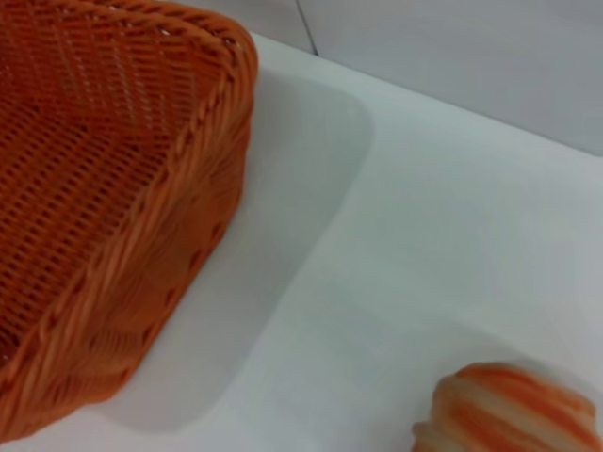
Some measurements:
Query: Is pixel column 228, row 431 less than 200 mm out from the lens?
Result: no
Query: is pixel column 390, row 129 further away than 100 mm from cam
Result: yes
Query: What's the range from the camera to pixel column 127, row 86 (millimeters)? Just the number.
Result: 306
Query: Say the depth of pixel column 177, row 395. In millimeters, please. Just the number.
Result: 267
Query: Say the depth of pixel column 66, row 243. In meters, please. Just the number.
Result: 0.321
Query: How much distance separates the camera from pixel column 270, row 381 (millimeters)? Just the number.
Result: 258
